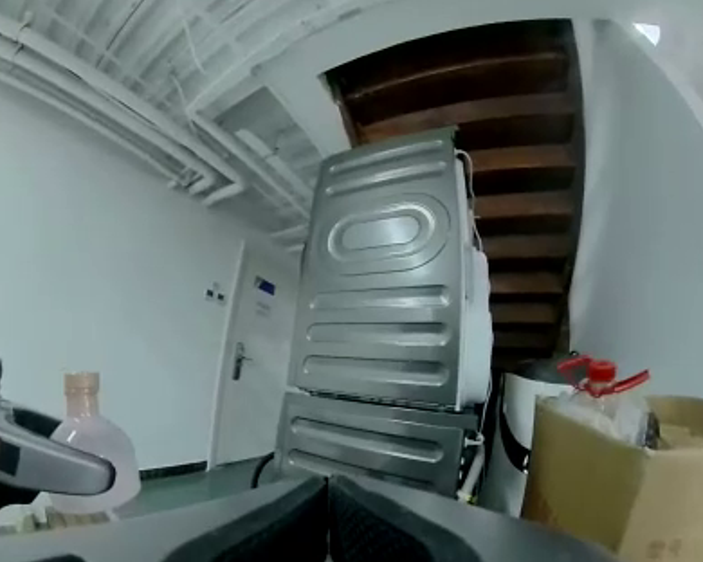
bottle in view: YES
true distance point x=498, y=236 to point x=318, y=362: 1.6 meters
